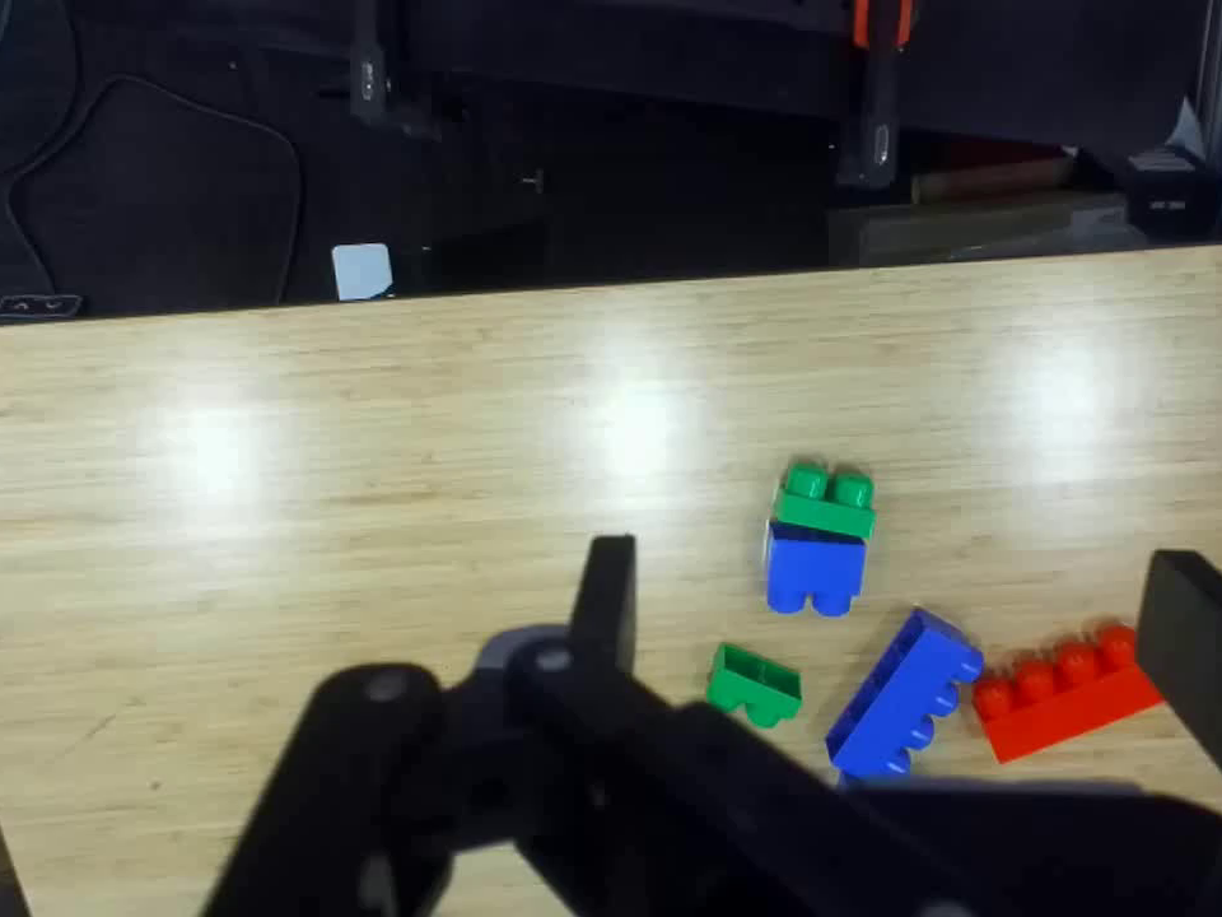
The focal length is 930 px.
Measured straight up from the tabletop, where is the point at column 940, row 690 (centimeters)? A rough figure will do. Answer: About 4cm.
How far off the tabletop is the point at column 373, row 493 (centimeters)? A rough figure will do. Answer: About 0cm.
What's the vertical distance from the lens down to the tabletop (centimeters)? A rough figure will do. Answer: About 60cm.
